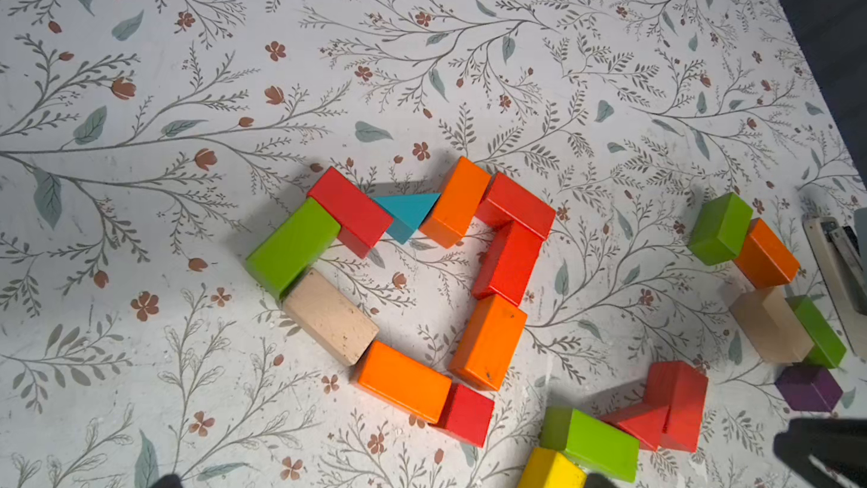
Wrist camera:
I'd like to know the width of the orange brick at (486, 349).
37 millimeters
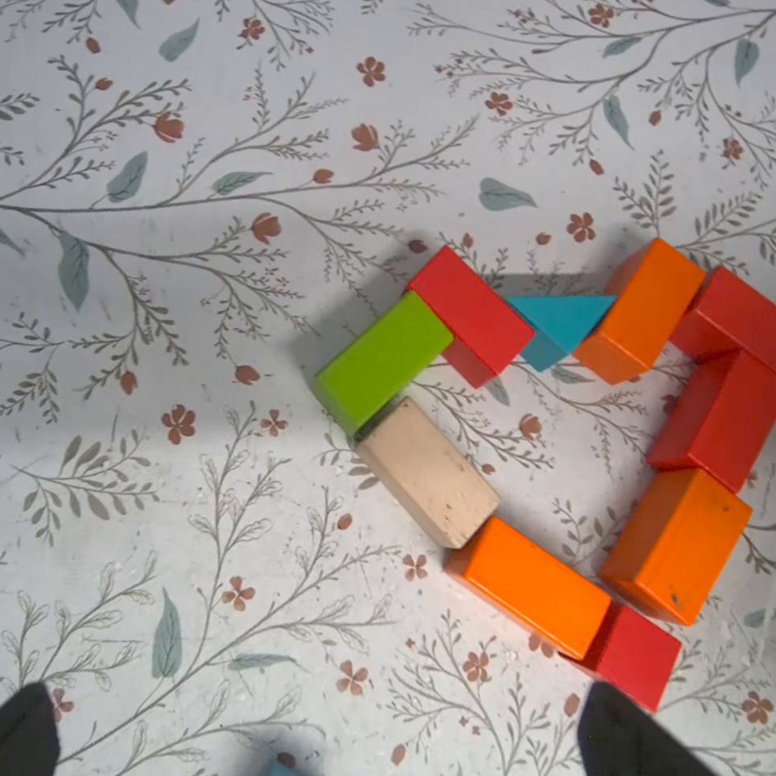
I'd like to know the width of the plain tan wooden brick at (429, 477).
33 millimeters
